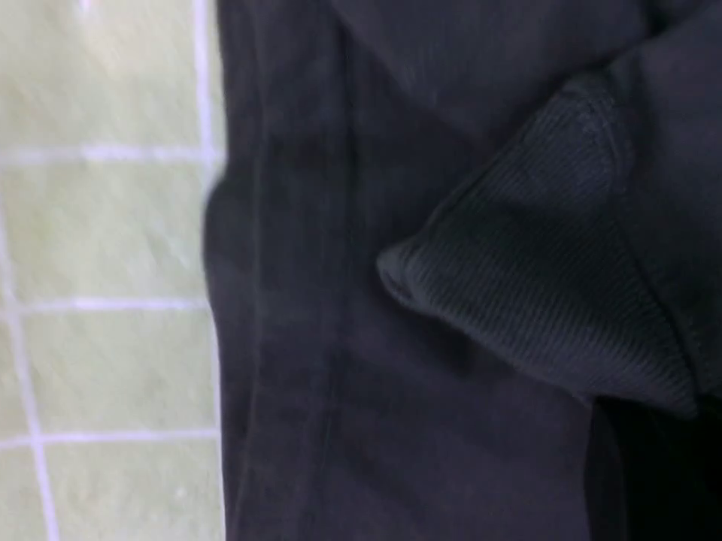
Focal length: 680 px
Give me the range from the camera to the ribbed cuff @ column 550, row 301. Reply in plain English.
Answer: The picture puts the ribbed cuff @ column 550, row 301 at a depth of 12.0 cm.
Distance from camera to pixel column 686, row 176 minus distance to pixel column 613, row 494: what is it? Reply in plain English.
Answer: The difference in camera distance, pixel column 686, row 176 minus pixel column 613, row 494, is 5.2 cm.
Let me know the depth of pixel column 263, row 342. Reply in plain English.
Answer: The range from the camera to pixel column 263, row 342 is 16.9 cm.
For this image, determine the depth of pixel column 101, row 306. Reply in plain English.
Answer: Looking through the camera, pixel column 101, row 306 is about 17.1 cm away.
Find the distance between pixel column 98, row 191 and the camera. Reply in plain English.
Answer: The range from the camera to pixel column 98, row 191 is 16.1 cm.
